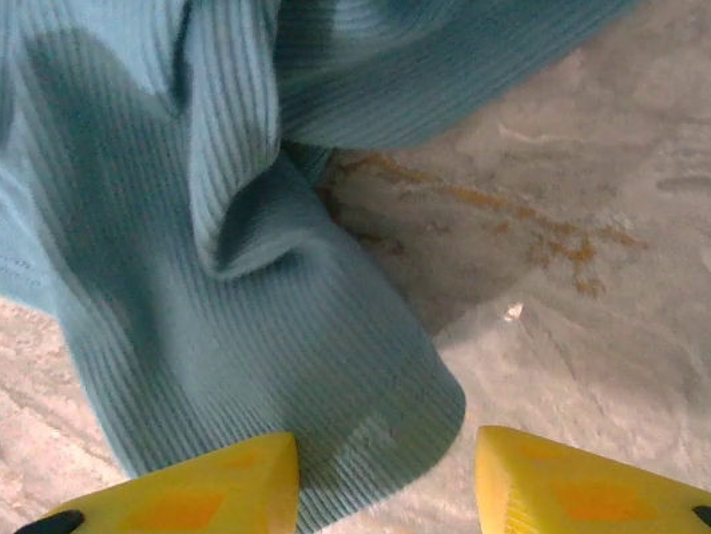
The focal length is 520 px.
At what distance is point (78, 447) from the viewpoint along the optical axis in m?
0.203

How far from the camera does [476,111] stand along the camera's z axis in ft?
0.302

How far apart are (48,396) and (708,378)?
0.208 meters

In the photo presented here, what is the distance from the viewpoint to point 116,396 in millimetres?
97

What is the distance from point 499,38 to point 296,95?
3.5cm

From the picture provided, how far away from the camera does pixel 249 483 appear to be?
73mm

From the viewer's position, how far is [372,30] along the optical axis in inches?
3.01

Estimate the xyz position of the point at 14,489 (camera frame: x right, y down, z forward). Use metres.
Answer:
(-0.154, 0.100, 0.243)

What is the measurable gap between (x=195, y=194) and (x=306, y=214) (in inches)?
0.77

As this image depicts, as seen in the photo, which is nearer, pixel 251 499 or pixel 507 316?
pixel 251 499

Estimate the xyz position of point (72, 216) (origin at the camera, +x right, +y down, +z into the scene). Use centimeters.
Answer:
(-4.8, -0.9, 9.1)

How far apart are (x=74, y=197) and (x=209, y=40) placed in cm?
3.8

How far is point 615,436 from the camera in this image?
0.105 metres

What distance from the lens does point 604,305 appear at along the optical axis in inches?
3.77

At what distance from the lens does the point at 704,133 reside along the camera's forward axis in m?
0.078

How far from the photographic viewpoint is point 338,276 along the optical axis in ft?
0.305

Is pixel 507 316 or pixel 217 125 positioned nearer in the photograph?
pixel 217 125

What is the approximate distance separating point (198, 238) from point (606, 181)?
0.232 ft

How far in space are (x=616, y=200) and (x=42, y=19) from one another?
99mm

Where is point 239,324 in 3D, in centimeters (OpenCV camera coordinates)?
(-2.0, 1.0, 9.4)

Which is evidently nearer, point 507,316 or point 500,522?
point 500,522
